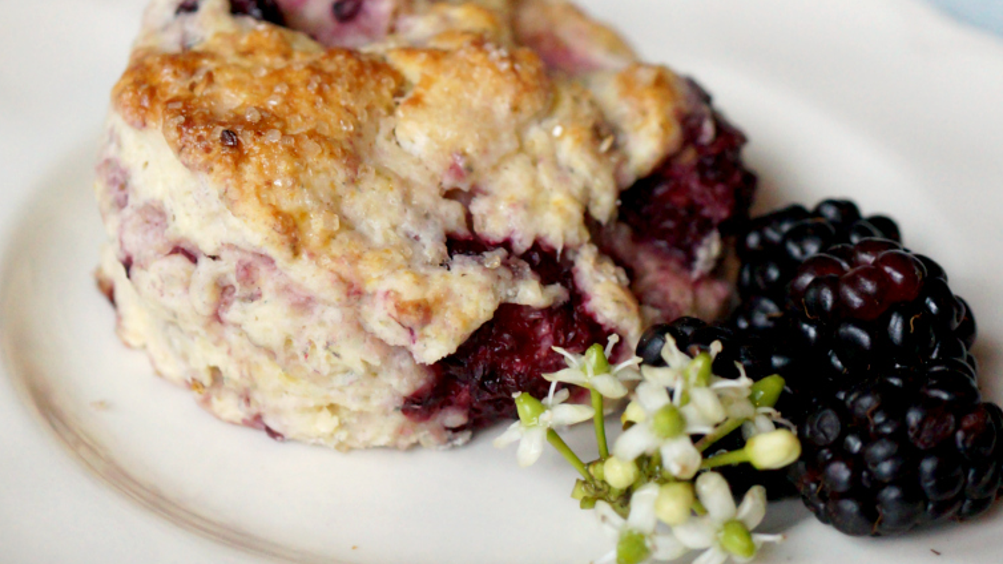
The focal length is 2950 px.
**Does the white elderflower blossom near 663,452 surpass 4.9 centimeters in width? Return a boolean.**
False

